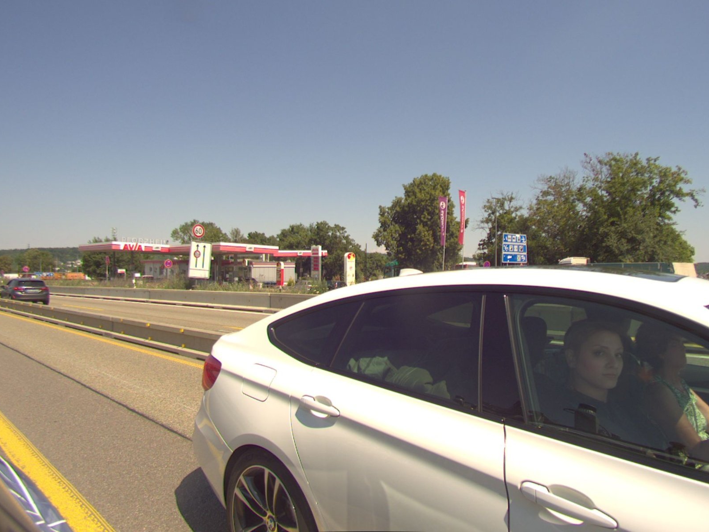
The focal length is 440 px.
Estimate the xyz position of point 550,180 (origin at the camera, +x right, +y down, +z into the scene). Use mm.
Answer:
(23008, -9742, 50807)

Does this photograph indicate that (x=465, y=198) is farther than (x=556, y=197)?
No

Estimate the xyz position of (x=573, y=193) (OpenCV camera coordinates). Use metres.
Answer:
(21.37, -6.88, 42.12)

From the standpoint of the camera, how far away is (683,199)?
1787 inches

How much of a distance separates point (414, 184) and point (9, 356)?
36.9 m

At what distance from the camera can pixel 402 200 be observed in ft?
133

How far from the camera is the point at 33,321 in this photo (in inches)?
618

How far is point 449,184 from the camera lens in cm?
3982

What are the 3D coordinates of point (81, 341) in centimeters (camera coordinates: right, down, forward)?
(-612, 166, 1021)

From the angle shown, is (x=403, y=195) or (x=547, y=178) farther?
(x=547, y=178)

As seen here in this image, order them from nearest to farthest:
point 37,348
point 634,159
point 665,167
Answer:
point 37,348 → point 665,167 → point 634,159

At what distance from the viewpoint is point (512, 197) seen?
55486 mm

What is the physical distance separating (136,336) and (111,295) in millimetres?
24125

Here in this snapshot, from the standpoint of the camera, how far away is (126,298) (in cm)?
2898

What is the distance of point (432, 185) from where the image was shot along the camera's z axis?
130 feet

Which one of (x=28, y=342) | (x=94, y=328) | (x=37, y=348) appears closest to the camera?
(x=37, y=348)

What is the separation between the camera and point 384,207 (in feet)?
135

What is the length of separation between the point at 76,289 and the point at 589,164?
5167cm

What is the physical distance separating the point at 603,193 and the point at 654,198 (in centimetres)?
896

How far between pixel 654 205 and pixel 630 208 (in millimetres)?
5183

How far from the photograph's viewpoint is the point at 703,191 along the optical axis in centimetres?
4273

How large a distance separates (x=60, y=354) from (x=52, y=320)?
730 cm

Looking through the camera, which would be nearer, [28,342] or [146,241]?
[28,342]
